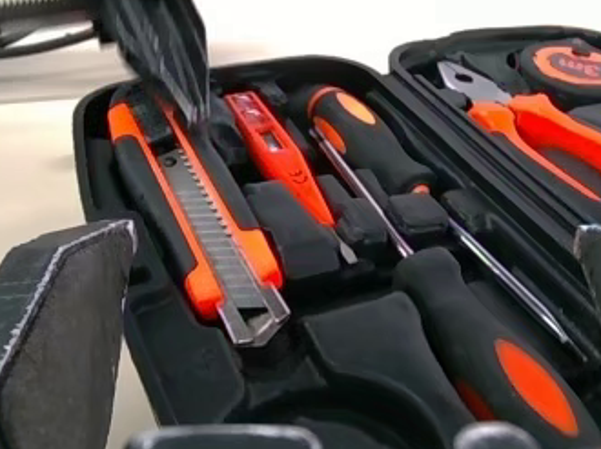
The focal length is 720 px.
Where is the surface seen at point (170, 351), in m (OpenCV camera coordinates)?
(-0.036, 0.035, 0.198)

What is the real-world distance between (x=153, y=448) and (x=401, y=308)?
17.2 centimetres

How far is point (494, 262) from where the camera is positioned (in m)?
0.24

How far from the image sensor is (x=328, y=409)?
196mm

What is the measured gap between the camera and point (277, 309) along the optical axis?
21.1 cm

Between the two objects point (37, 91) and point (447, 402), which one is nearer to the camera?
point (447, 402)

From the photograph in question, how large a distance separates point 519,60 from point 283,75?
0.405 feet

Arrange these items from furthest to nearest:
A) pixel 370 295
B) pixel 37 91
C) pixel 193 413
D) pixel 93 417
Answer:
1. pixel 37 91
2. pixel 370 295
3. pixel 193 413
4. pixel 93 417

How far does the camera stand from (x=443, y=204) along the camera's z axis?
268mm

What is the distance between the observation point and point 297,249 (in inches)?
9.45

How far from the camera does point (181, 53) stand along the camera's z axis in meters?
0.28

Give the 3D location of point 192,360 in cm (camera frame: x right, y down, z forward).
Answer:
(-3.0, 3.7, 19.6)

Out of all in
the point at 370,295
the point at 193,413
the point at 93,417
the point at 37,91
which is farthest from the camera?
the point at 37,91

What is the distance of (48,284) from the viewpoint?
0.07m

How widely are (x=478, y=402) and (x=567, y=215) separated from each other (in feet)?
0.29

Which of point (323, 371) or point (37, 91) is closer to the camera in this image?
point (323, 371)

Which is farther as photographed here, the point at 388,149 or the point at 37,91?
the point at 37,91

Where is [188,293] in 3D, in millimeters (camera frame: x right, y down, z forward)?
(-34, 21, 218)

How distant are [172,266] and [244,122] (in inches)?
3.85

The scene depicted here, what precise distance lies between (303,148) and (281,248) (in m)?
0.08

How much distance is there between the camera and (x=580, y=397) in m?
0.20

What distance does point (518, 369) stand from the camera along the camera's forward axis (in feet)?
0.64
